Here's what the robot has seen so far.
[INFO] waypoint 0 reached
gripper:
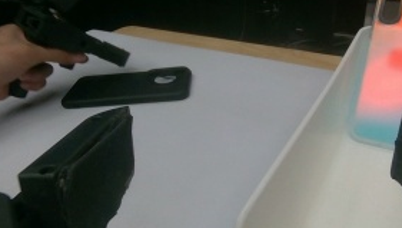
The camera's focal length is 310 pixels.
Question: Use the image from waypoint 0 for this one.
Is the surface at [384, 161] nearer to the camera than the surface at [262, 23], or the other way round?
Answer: the surface at [384, 161]

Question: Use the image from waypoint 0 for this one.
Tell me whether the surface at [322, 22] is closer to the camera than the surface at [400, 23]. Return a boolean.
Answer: false

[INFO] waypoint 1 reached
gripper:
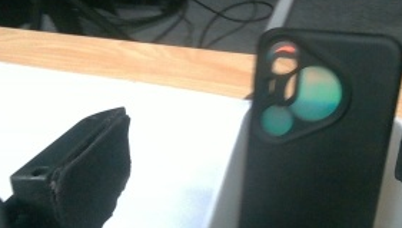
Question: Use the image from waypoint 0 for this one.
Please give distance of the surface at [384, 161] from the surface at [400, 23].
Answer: 12.5 centimeters

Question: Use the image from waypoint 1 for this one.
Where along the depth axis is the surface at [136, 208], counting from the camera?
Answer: 26.3 centimeters

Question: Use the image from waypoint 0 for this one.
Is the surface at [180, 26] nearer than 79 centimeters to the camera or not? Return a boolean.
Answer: false

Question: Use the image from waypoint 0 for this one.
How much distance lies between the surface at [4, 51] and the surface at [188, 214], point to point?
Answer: 27.6 centimeters

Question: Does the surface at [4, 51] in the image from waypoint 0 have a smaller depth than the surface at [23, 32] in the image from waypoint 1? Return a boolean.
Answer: true

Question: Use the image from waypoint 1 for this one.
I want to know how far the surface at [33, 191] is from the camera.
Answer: 6.5 centimeters

